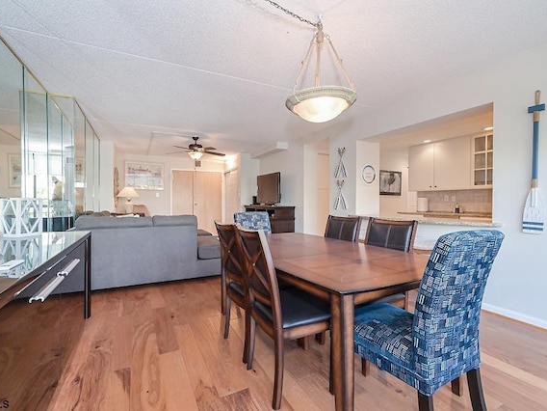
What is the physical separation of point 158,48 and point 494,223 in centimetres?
351

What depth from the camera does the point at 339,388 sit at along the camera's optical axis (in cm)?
117

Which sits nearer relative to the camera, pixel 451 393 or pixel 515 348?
pixel 451 393

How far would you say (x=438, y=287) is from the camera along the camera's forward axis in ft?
3.37

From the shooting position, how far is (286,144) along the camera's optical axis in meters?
6.01

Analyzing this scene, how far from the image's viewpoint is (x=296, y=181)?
5827 millimetres

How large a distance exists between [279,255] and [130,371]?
116cm

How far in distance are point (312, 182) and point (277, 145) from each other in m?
1.13

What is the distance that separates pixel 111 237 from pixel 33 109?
1.64 metres

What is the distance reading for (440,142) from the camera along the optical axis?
498 centimetres

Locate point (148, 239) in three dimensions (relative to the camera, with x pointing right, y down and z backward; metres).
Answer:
(-1.49, 0.41, -3.16)

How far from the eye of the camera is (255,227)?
3162 millimetres

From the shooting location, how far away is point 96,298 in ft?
9.24

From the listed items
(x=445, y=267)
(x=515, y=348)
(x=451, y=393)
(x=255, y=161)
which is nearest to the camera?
(x=445, y=267)

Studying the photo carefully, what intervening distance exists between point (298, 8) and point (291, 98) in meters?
0.64

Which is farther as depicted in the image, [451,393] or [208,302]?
[208,302]

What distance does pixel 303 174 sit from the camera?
561 centimetres

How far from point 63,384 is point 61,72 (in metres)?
2.91

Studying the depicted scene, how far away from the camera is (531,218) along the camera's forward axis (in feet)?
7.98

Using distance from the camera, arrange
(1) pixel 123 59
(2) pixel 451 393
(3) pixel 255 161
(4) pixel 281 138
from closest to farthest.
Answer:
(2) pixel 451 393, (1) pixel 123 59, (4) pixel 281 138, (3) pixel 255 161

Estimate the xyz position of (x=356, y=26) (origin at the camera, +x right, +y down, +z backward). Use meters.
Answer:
(0.64, -1.37, -2.09)

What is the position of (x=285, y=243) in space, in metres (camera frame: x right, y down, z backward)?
(0.10, 0.32, -2.29)

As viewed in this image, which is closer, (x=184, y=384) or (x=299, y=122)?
(x=184, y=384)
